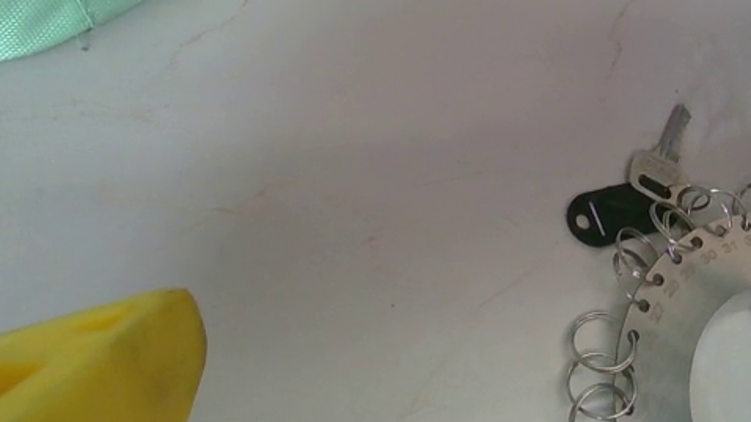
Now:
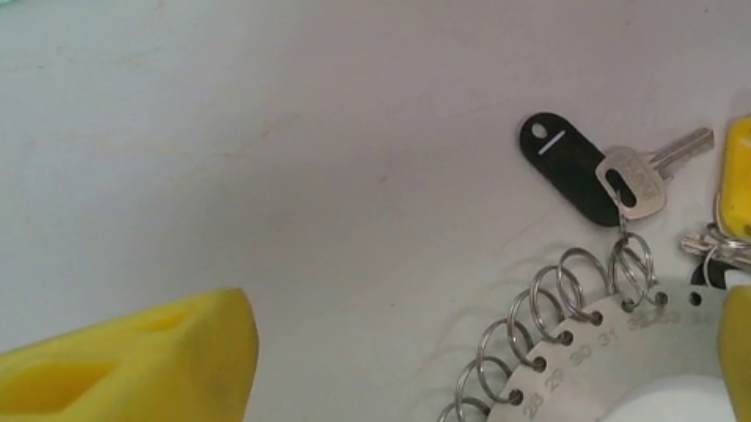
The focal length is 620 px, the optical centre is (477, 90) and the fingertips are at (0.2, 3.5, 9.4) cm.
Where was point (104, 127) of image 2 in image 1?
[111, 178]
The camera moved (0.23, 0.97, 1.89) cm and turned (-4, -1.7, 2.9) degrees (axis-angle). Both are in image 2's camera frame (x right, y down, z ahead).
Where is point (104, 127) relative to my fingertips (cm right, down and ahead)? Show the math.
In image 1: (111, 178)
Lens distortion: small
Corrected for the turn = (111, 178) rotated by (4, 1.7, -2.9) degrees = (142, 151)
Disparity in x = 142 - 104 = 38 px
Pixels from centre = 142 - 477 = -335 px
Depth = (focal length * move right - pixels from centre * move ahead) / disparity = (620 * 0.23 - (-335) * 1.89) / 38 = (142.6 - (-633.15)) / 38 = 775.75 / 38 = 20.4 cm
Right of the camera: about -12.4 cm
Down from the camera: about 1.3 cm
Offset = (right, down, depth) - fingertips = (-12.4, 1.3, 20.4) - (0.2, 3.5, 9.4) = (-12.6, -2.2, 11.0) cm
Between the fingers? no
